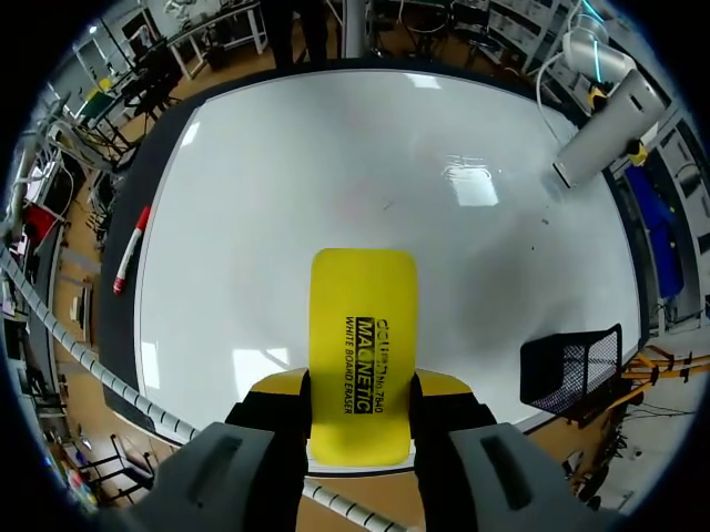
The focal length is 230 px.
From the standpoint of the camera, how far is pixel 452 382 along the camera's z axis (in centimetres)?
8.3

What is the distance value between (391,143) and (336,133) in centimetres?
7.2

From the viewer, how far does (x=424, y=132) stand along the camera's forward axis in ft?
0.88

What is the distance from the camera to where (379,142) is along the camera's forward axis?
0.854ft

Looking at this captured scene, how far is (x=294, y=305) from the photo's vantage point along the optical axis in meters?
0.21

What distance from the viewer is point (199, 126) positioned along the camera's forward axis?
28.2cm

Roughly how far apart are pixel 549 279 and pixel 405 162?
9.05 inches

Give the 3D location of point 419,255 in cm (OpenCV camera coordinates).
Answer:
(5.8, -1.6, 22.4)

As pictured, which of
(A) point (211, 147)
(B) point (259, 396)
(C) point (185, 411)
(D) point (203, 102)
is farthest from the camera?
(D) point (203, 102)

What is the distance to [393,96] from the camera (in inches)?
11.32

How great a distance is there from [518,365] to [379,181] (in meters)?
0.26

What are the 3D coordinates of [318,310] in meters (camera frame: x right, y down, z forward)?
(-0.017, 0.016, 0.094)

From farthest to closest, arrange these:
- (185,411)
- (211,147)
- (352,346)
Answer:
(211,147)
(185,411)
(352,346)

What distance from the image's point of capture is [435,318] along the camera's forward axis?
210 millimetres

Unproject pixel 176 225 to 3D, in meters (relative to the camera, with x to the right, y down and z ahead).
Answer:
(-0.242, -0.060, 0.233)

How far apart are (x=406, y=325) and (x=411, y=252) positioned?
0.460 ft

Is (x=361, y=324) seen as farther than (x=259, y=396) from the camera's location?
Yes

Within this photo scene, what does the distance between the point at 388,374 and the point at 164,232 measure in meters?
0.33

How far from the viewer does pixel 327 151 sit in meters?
0.26

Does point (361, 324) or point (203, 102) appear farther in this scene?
point (203, 102)

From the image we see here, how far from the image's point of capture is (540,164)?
0.26 m

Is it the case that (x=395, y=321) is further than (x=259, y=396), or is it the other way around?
(x=395, y=321)

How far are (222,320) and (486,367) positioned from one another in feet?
0.90
